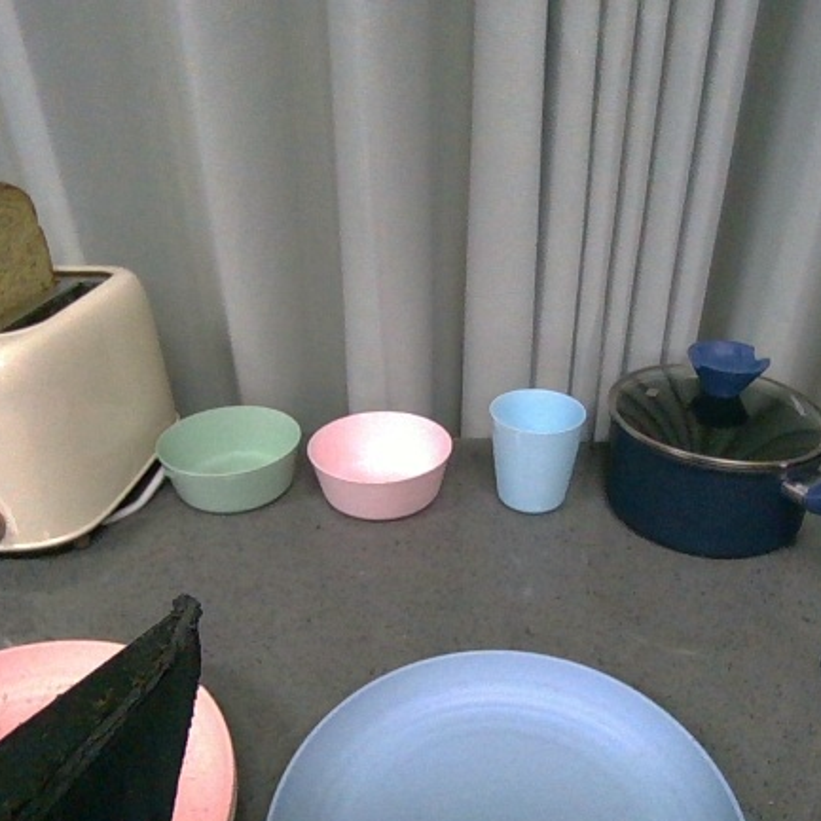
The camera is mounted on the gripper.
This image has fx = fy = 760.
- The light blue plate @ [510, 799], left or right of the fingertips, and how much (inches)?
- Right: 1.0 inches.
- What's the depth to the light blue plate (inches)?
- 15.1 inches.
- What's the image-vertical offset of the light blue plate from the gripper's line in the wrist camera (inches)?
- Down: 10.6 inches.
